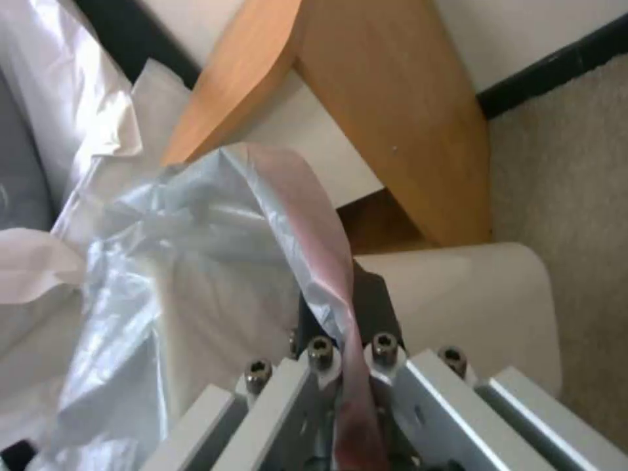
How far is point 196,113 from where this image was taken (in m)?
0.483

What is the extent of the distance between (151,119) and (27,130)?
224mm

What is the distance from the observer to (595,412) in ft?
1.251

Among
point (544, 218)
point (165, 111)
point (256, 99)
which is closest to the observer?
point (256, 99)

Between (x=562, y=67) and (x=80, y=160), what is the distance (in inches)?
34.55

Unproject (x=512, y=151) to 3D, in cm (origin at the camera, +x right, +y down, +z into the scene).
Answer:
(36.6, -11.6, 58.4)

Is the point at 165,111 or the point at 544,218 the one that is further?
the point at 165,111

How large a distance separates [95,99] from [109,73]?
4.7 centimetres

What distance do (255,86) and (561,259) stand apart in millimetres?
472

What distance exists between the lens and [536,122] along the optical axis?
571 millimetres

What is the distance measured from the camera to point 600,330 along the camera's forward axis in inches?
16.00

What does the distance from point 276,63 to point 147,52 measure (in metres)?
0.572

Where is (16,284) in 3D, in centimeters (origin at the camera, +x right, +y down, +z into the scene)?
(-36.0, 4.4, 38.3)

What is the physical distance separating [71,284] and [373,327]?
466 millimetres

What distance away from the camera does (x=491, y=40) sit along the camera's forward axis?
1.815ft

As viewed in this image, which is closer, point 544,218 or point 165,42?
point 544,218

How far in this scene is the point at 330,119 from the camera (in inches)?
12.37

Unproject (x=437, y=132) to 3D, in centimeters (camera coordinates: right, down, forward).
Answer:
(17.7, -11.1, 45.8)

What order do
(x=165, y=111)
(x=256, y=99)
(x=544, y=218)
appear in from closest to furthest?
(x=256, y=99) < (x=544, y=218) < (x=165, y=111)

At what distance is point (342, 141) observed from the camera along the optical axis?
0.332m

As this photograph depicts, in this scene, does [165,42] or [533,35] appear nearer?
[533,35]

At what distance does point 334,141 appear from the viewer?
13.16 inches

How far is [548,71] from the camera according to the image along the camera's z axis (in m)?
0.558
